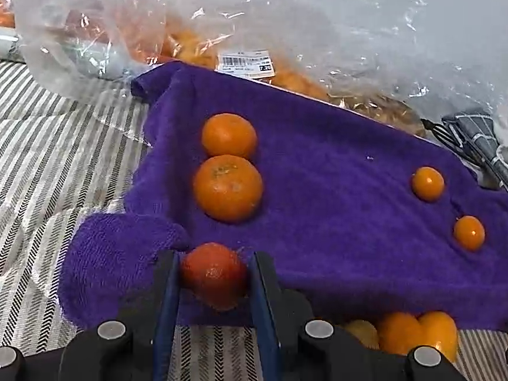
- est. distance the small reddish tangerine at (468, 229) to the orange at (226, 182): 23 cm
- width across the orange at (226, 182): 4 cm
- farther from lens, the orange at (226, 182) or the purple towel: The purple towel
